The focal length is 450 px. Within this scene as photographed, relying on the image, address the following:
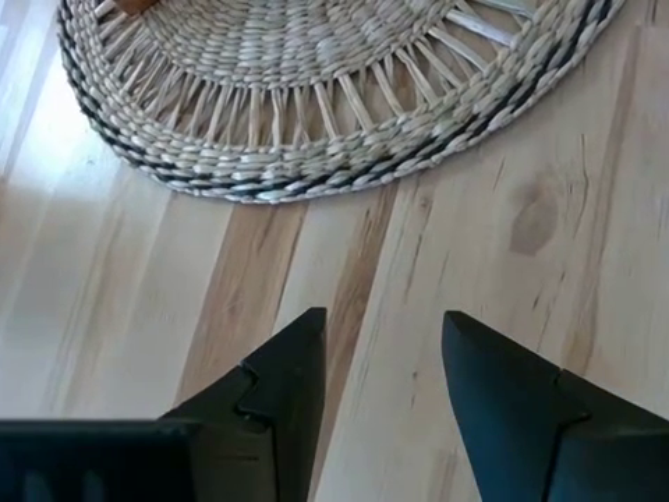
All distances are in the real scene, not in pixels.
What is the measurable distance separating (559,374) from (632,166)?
0.15 meters

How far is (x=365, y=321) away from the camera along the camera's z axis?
0.683 ft

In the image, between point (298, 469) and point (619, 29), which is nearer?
point (298, 469)

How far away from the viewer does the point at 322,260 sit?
221mm

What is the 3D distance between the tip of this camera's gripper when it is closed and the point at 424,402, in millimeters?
98

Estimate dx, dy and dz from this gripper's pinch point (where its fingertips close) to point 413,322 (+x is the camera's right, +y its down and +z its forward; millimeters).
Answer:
(21, 12, 92)

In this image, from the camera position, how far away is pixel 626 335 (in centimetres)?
17.3

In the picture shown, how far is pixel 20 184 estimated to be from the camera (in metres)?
0.30

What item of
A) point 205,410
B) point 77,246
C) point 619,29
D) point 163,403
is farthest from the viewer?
point 77,246

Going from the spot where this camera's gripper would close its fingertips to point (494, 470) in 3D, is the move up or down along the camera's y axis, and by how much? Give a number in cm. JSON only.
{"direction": "down", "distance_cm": 1.9}

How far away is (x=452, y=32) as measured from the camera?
0.719ft

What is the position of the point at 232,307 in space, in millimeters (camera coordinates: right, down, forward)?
(-52, 29, 232)

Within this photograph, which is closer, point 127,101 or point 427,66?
point 427,66

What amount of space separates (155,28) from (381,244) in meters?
0.20

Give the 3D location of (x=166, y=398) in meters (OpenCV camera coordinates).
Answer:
(-0.086, 0.075, 0.233)

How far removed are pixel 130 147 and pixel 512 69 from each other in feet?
0.70

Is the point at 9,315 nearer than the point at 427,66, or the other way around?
the point at 427,66

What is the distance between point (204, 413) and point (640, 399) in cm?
17.6

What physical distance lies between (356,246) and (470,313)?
0.201ft

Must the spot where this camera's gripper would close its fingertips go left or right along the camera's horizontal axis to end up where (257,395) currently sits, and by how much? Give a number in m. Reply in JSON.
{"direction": "left", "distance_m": 0.025}

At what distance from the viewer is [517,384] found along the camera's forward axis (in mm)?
69

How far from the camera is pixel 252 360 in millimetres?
77

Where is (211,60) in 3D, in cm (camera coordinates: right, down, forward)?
(-7.1, -10.9, 26.1)

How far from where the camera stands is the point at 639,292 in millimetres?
175

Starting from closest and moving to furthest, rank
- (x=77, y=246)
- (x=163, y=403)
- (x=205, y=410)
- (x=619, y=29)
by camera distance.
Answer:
1. (x=205, y=410)
2. (x=619, y=29)
3. (x=163, y=403)
4. (x=77, y=246)

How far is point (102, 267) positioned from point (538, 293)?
0.765ft

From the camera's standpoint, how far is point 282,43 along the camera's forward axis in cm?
24.7
